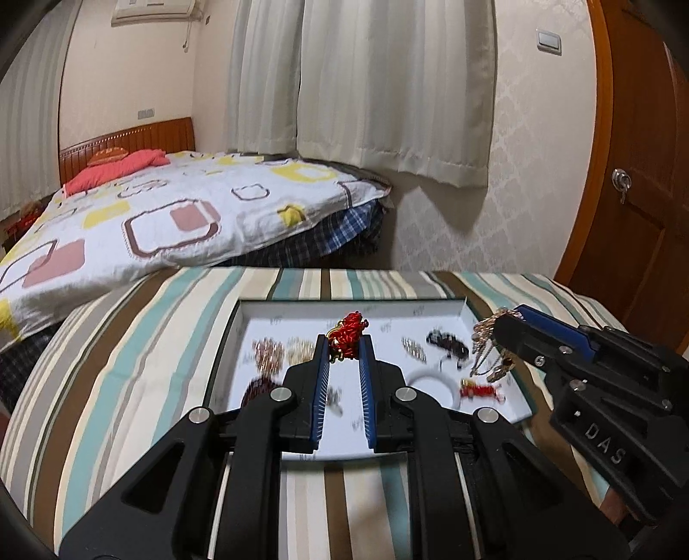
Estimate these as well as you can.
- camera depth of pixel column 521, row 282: 528 mm.
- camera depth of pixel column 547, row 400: 242 mm.
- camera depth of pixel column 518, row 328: 114 mm.
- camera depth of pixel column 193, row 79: 1733 mm.
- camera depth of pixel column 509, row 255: 818 mm.
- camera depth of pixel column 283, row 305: 347 mm.
